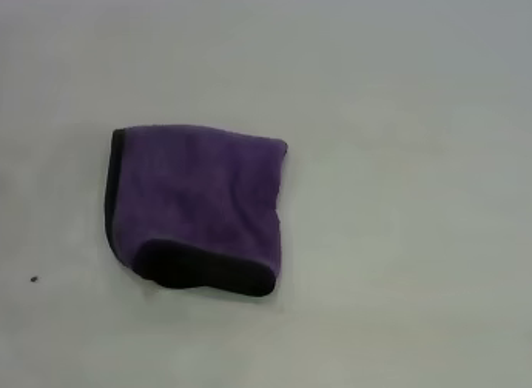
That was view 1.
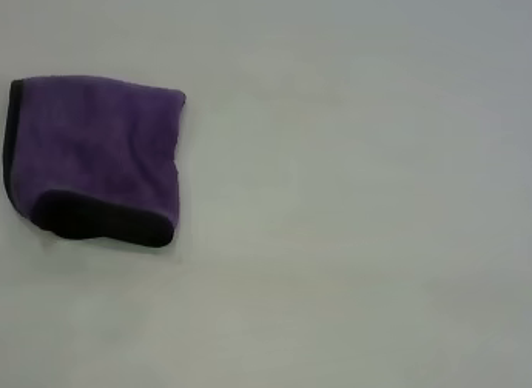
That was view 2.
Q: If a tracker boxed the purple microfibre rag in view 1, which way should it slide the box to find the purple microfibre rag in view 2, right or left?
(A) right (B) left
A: (B) left
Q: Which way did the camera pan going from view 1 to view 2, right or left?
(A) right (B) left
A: (A) right
